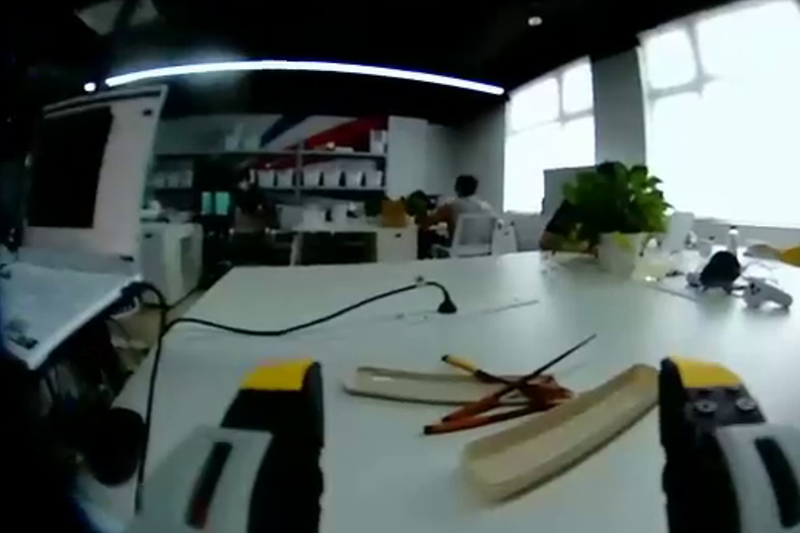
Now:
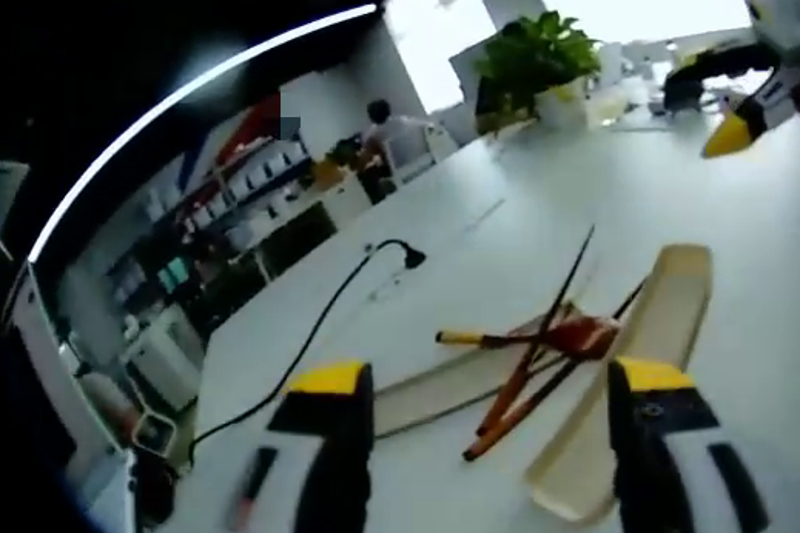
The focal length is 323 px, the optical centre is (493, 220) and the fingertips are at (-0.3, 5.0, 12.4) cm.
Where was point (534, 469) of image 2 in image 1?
[476, 449]
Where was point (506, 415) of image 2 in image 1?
[469, 418]
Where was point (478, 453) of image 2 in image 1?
[437, 431]
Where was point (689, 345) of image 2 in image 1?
[627, 426]
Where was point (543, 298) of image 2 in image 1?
[530, 366]
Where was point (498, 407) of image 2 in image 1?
[466, 411]
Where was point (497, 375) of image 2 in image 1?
[475, 395]
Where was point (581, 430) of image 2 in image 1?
[524, 443]
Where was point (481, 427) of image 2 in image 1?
[447, 417]
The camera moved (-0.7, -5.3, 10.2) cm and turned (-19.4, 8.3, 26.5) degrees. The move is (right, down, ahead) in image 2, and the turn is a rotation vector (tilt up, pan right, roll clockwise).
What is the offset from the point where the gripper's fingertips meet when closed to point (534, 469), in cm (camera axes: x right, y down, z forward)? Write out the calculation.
Match in image 1: (476, 449)
Lens distortion: too large to triangulate
Estimated depth ~ 15.2 cm
Right of the camera ~ 2.5 cm
Down from the camera ~ 15.1 cm
From the fingertips = (right, down, depth) - fingertips = (2.5, 15.1, 15.2) - (-0.3, 5.0, 12.4) = (2.8, 10.1, 2.8) cm
Would the fingertips close on that exact spot? no
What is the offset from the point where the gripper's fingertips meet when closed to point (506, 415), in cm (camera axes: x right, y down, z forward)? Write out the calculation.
Match in image 1: (469, 418)
Lens distortion: noticeable, but triangulation still works here
With the camera's turn undone = (469, 418) rotated by (19.4, -8.3, -26.5) degrees = (486, 294)
Shift in y = 294 - 415 = -121 px
Pixels from centre = 294 - 220 = 74 px
Depth = (focal length * move down - pixels from centre * move ahead) / shift = (323 * (-5.3) - 74 * 10.2) / (-121) = (-1711.9 - 754.8) / (-121) = -2466.7 / (-121) = 20.4 cm
Right of the camera ~ 0.9 cm
Down from the camera ~ 14.2 cm
From the fingertips = (right, down, depth) - fingertips = (0.9, 14.2, 20.4) - (-0.3, 5.0, 12.4) = (1.2, 9.2, 8.0) cm
Would the fingertips close on that exact spot? no
